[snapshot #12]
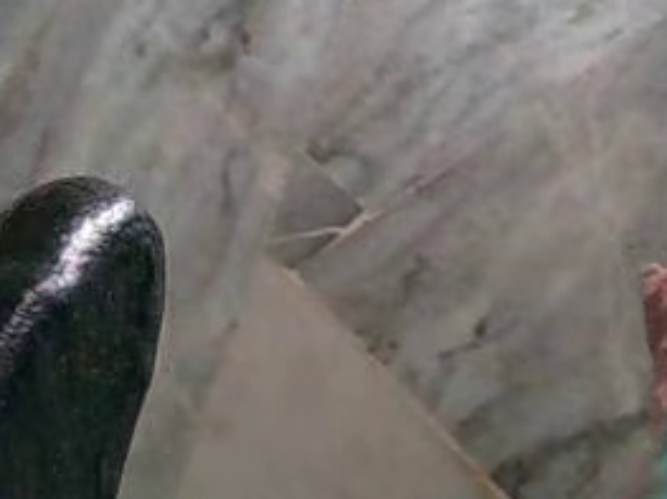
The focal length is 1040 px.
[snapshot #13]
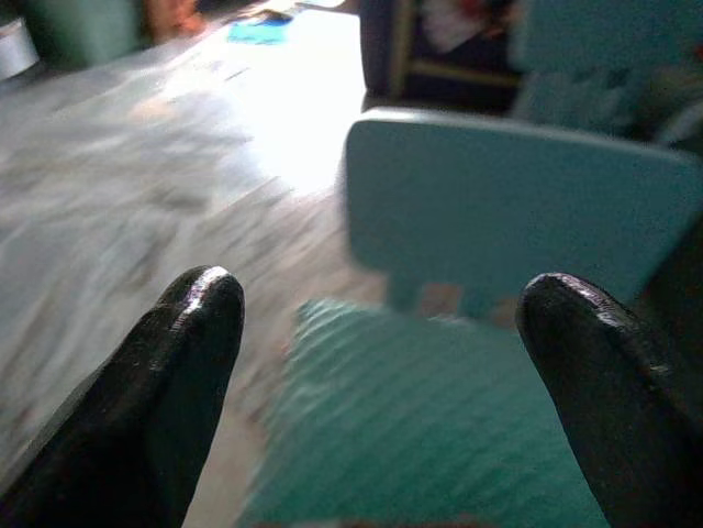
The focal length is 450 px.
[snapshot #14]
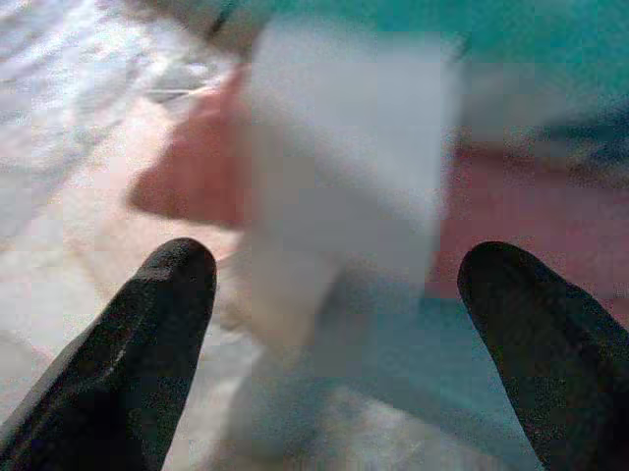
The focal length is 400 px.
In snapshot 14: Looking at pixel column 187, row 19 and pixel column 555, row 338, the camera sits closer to pixel column 555, row 338.
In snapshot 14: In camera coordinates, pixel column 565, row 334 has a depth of 67 mm.
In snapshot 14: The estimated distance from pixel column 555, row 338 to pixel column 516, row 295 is 13 mm.
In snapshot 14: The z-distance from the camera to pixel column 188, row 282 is 80 mm.
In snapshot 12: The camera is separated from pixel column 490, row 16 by 1148 mm.
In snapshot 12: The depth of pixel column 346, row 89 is 1089 mm.
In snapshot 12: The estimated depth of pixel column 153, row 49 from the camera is 1129 mm.
